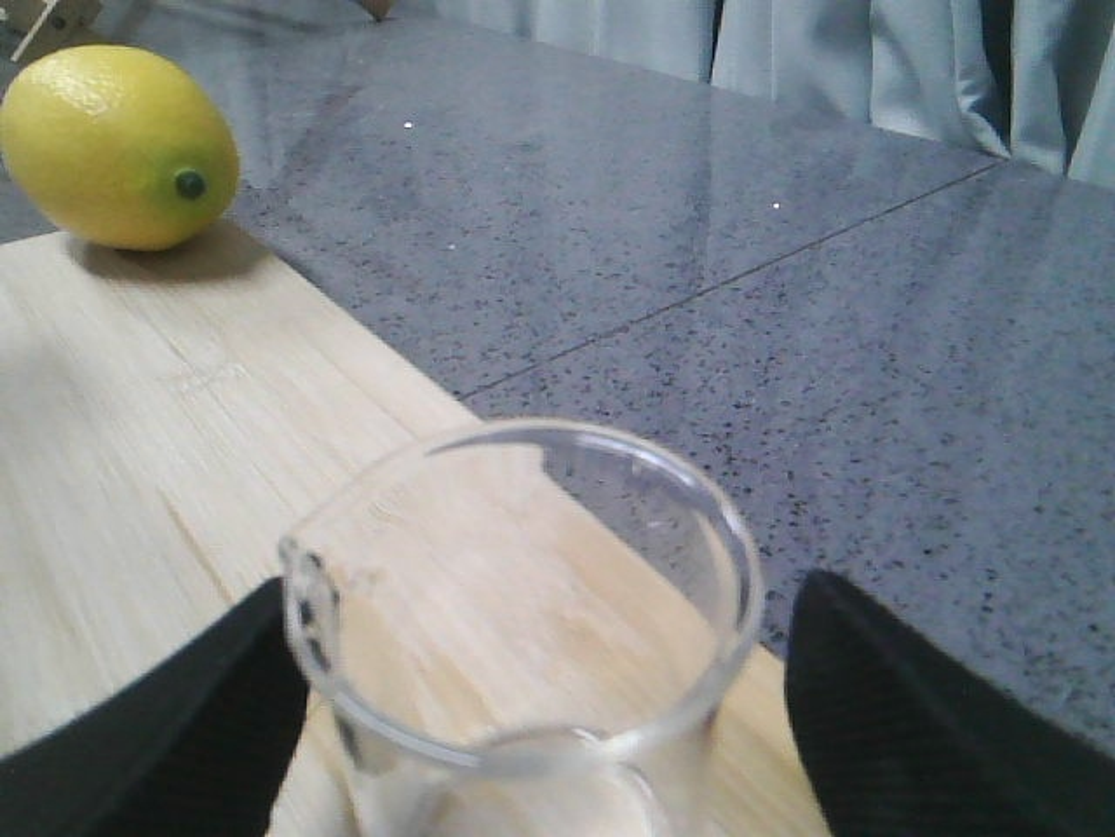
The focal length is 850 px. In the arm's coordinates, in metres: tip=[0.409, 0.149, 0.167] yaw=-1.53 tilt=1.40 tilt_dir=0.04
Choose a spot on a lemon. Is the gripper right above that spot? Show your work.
Lemon: at (117, 147)
Spot straight below the gripper: (571, 771)
Error right in the image: about -0.129 m
Error up in the image: about 0.175 m
Image right, in the arm's axes = (cos(yaw), sin(yaw)) = (cos(-1.53), sin(-1.53)) = (0.041, -0.999)
Image up, in the arm's axes = (-sin(yaw), cos(yaw)) = (0.999, 0.041)
Move = error right * image right + error up * image up = -0.129 * (0.041, -0.999) + 0.175 * (0.999, 0.041) = (0.170, 0.136) m
Target = tip + move = (0.409, 0.149) + (0.170, 0.136) = (0.579, 0.285) m
Length of the move = sqrt(0.170^2 + 0.136^2) = 0.218 m
Lined up (within 0.02 m)? 0.218 >= 0.02, so no
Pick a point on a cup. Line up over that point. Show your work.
Cup: at (525, 602)
Spot straight below the gripper: (571, 771)
Error right in the image: about -0.009 m
Error up in the image: about 0.036 m
Image right, in the arm's axes = (cos(yaw), sin(yaw)) = (cos(-1.53), sin(-1.53)) = (0.041, -0.999)
Image up, in the arm's axes = (-sin(yaw), cos(yaw)) = (0.999, 0.041)
Move = error right * image right + error up * image up = -0.009 * (0.041, -0.999) + 0.036 * (0.999, 0.041) = (0.036, 0.010) m
Target = tip + move = (0.409, 0.149) + (0.036, 0.010) = (0.445, 0.159) m
Length of the move = sqrt(0.036^2 + 0.010^2) = 0.037 m
Lined up to begin with (within 0.02 m)? 0.037 >= 0.02, so no
